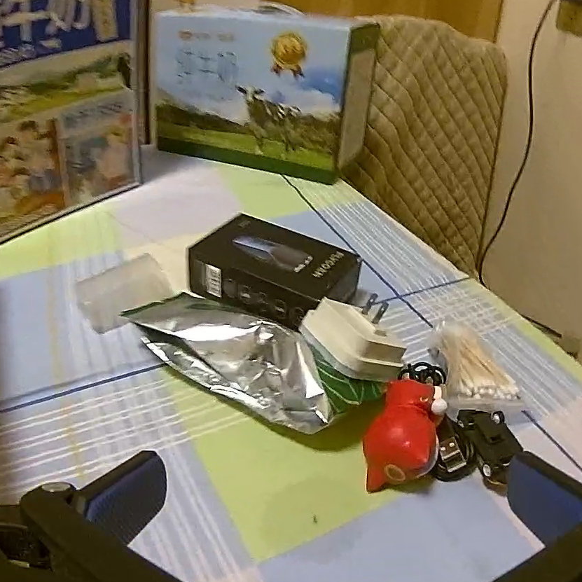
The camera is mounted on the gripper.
**Question:** For the quickest grab of the red toy, should the gripper parked at the right or left edge of the picture be used?
[a] right
[b] left
**Answer:** [a]

**Question:** For someone standing in front of the camera and facing it, is the red toy to their left or right?
[a] right
[b] left
**Answer:** [b]

